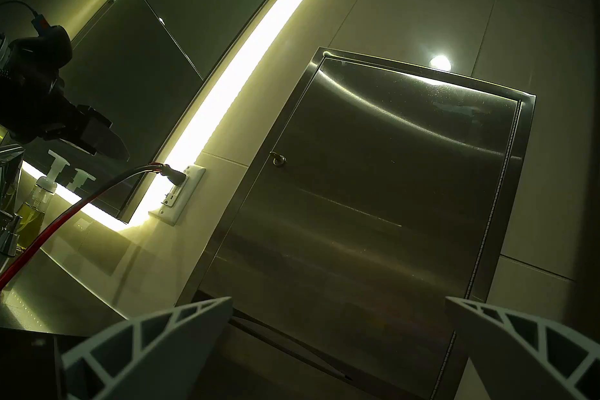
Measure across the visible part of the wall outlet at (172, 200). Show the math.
True span ≈ 12.0 cm
Edges: (161, 220), (194, 164)
Span in pixels = √((194 − 161)² + (220 − 164)²) = 65 px
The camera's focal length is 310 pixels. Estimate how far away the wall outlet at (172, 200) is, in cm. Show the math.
Distance = focal length × true span ÷ span in pixels = 310 × 12.0 ÷ 65 = 57.2 cm
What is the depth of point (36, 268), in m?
0.570
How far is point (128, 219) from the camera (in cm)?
52.9
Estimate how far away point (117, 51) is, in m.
0.693
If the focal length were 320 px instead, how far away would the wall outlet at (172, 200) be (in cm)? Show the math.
Distance = focal length × true span ÷ span in pixels = 320 × 12.0 ÷ 65 = 59.1 cm
